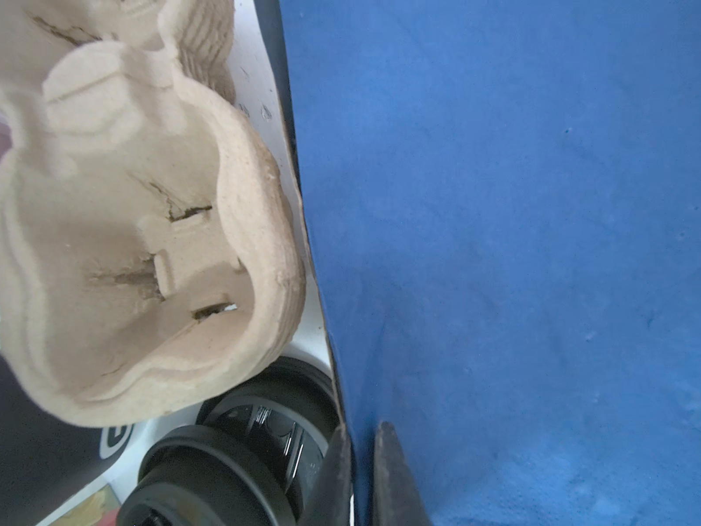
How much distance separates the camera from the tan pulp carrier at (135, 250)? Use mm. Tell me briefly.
That's 139 mm.
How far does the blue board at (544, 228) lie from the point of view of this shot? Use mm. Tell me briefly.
It's about 107 mm away.
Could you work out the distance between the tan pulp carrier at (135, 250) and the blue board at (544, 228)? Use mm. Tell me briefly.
175 mm
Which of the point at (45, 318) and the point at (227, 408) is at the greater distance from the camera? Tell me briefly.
The point at (227, 408) is more distant.
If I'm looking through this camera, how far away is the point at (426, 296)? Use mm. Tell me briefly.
The point at (426, 296) sits about 107 mm away.
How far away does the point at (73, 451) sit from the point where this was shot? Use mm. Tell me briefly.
I'd say 126 mm.
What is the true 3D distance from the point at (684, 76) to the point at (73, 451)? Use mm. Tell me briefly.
That's roughly 273 mm.
